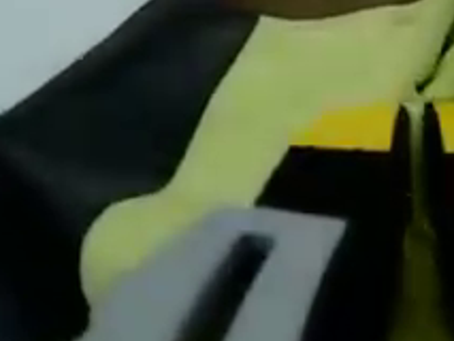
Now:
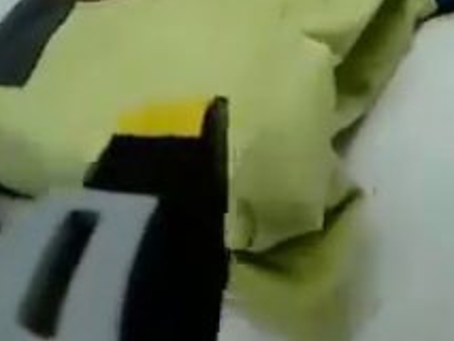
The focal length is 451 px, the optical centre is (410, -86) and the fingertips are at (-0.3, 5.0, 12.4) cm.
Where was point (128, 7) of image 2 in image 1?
[359, 36]
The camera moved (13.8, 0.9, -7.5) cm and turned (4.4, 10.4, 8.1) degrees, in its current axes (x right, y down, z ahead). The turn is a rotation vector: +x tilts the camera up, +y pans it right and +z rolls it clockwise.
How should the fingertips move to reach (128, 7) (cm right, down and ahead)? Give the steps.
Match in image 1: (359, 36)
Lens distortion: too large to triangulate
Depth ≈ 24.7 cm
Right of the camera ≈ -18.3 cm
Down from the camera ≈ 6.0 cm
Offset = (right, down, depth) − fingertips = (-18.3, 6.0, 24.7) − (-0.3, 5.0, 12.4) = (-18.0, 1.0, 12.3) cm
Would the fingertips close on that exact spot? no
